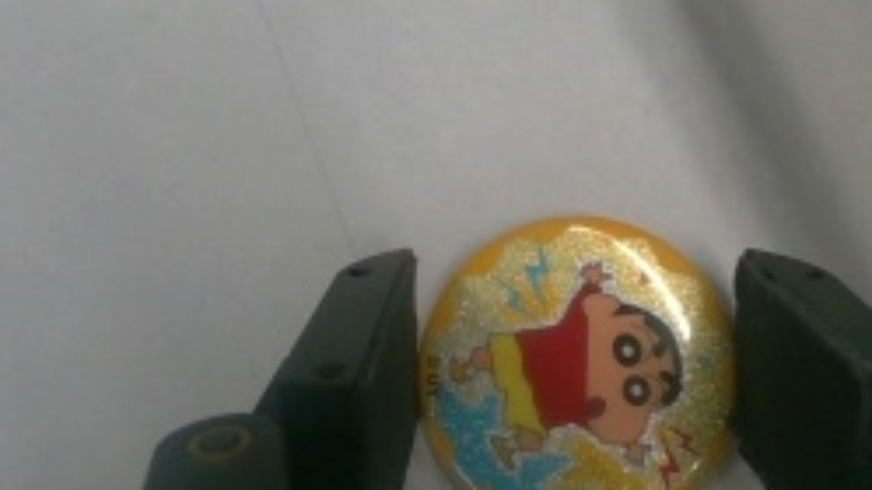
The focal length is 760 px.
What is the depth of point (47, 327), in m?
0.111
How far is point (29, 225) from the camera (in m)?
0.114
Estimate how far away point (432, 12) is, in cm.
12.1
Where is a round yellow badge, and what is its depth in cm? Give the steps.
Location: (576, 376)
Edges: (421, 378), (733, 378)
Size in pixels = 733 - 421 = 312 px
Actual size: about 3.6 cm
Distance = focal length * actual size / size in pixels = 760 * 3.6 / 312 = 8.8 cm
